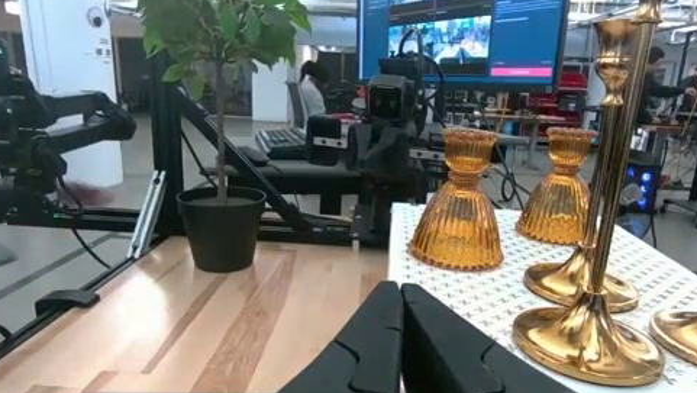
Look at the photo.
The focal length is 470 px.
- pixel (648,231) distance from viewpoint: 343.4 centimeters
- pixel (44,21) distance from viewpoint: 383.8 centimeters
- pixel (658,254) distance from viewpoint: 35.3 centimeters
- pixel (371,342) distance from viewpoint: 7.1 centimeters
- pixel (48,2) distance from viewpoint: 384.1 centimeters
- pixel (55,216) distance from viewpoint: 79.4 centimeters
